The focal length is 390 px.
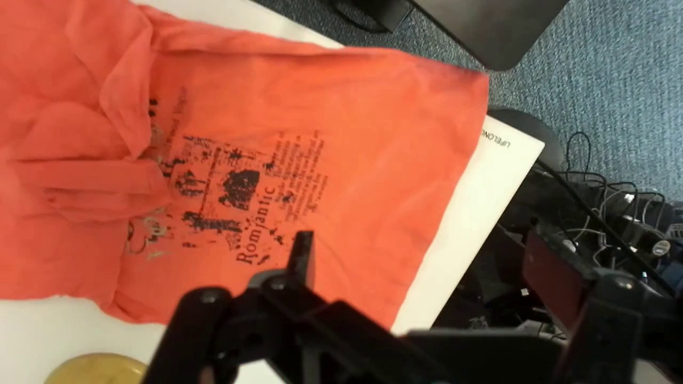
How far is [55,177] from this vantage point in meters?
0.387

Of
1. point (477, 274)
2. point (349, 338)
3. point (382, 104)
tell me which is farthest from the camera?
point (477, 274)

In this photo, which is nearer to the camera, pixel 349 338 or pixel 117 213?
pixel 349 338

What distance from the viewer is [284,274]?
0.392ft

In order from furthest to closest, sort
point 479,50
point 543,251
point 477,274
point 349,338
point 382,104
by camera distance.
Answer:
point 477,274 > point 382,104 > point 479,50 > point 543,251 > point 349,338

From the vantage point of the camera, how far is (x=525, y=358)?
0.087 m

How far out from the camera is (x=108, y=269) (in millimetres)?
447

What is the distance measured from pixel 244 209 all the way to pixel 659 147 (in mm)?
1513

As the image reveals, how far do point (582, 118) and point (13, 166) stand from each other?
4.746 feet

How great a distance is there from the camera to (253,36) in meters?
0.389

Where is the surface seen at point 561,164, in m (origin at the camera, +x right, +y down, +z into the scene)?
(0.685, -0.089, 1.227)

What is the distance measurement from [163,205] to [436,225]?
0.312 metres

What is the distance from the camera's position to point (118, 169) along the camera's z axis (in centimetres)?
39.3

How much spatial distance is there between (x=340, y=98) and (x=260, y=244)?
7.59 inches

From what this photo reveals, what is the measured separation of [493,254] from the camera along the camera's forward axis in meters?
1.232

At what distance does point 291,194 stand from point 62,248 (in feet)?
0.852

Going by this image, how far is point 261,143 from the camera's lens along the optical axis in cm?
43.3

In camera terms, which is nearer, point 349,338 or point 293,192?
point 349,338

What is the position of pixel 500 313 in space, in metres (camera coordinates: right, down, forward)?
(0.576, 0.442, 1.429)

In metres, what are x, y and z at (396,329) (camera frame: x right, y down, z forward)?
(0.071, 0.183, 0.521)

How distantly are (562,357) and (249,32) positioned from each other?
0.390 metres

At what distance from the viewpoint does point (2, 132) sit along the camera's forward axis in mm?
399
